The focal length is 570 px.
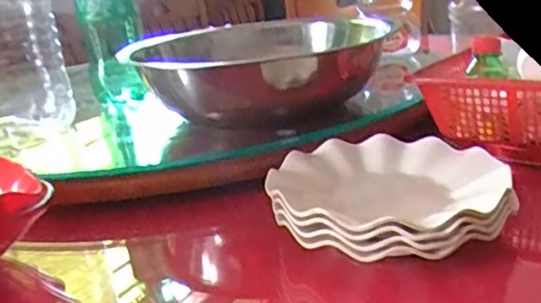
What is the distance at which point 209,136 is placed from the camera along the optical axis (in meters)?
0.691

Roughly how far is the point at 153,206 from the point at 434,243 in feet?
1.062

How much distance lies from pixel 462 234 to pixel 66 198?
0.388 meters

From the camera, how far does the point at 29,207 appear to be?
0.454 metres

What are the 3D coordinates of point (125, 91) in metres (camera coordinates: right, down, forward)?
(-0.217, -0.089, 0.845)

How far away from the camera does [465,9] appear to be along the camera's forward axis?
83.6 centimetres

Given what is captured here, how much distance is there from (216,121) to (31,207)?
0.258 meters

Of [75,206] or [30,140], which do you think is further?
[30,140]

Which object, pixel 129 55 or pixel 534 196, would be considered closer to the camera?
pixel 534 196

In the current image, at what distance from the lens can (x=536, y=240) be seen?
0.555 meters

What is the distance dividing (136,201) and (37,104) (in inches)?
10.94

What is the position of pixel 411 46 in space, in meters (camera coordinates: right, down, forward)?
(0.234, -0.175, 0.938)

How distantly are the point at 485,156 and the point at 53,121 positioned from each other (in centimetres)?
56.7

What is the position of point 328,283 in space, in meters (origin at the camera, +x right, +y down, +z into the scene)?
(0.045, 0.103, 0.440)

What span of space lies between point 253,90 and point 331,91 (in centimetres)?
10.5

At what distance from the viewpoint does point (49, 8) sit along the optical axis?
66.2 centimetres

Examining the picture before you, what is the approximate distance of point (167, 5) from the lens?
186.2cm

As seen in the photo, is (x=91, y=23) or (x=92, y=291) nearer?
(x=91, y=23)

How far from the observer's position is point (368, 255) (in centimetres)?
38.6

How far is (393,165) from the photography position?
20.40 inches

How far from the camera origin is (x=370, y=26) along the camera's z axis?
707 millimetres

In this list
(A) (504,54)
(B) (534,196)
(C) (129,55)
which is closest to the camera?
(B) (534,196)

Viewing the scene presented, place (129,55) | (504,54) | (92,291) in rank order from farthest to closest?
1. (92,291)
2. (129,55)
3. (504,54)
